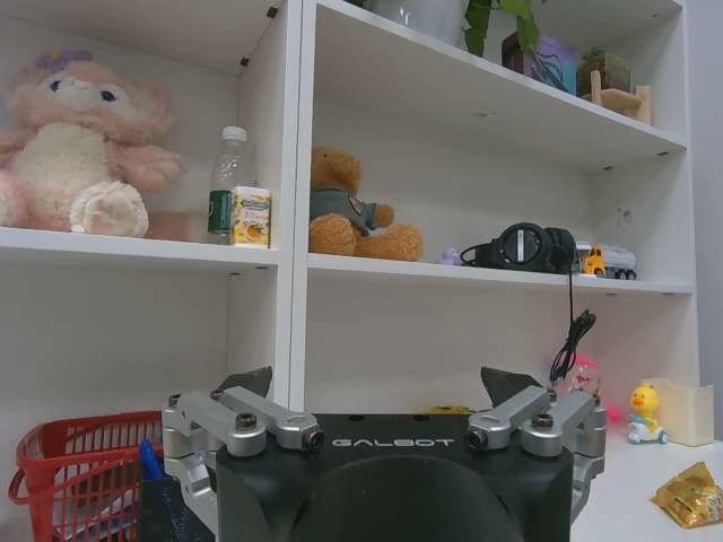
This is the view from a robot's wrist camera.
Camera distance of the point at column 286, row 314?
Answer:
Roughly 52.8 cm from the viewpoint.
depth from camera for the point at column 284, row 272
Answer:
That's 53.0 cm.
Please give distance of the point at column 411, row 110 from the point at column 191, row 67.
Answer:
approx 41.0 cm
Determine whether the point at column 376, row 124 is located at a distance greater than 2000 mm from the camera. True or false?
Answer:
false
